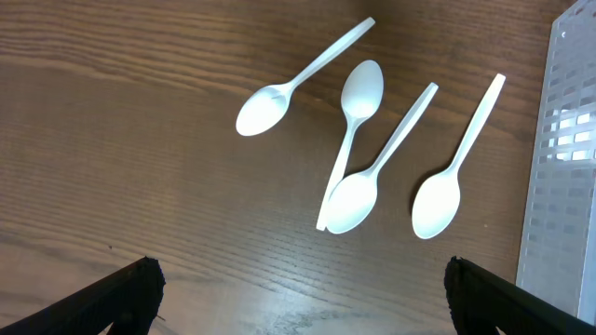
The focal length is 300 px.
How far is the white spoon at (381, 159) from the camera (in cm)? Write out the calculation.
Actual span ≈ 17.0 cm
Edge pixels: (330, 231), (435, 84)
Apparent span = √((435 - 330)² + (231 - 84)²) = 181 px
Distance = focal length · actual span / apparent span = 300 · 17.0 / 181 = 28.2 cm
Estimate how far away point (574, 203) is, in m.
0.21
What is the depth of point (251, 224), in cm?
29.6
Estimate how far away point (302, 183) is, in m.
0.29
